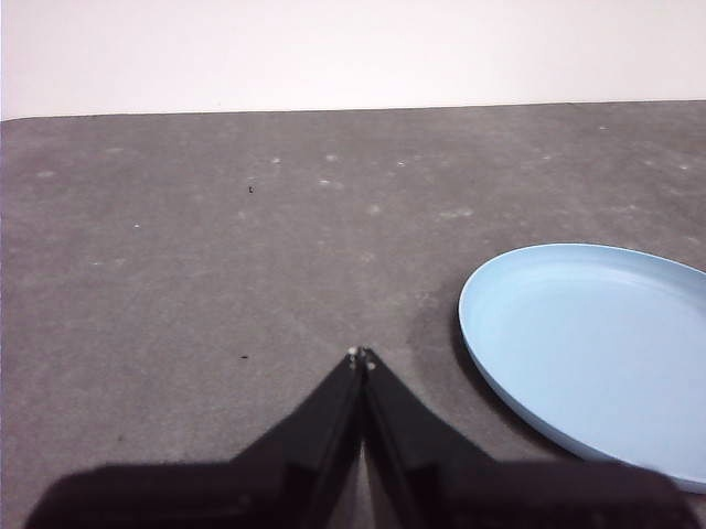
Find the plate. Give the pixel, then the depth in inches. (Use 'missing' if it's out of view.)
[601, 354], 12.1 in
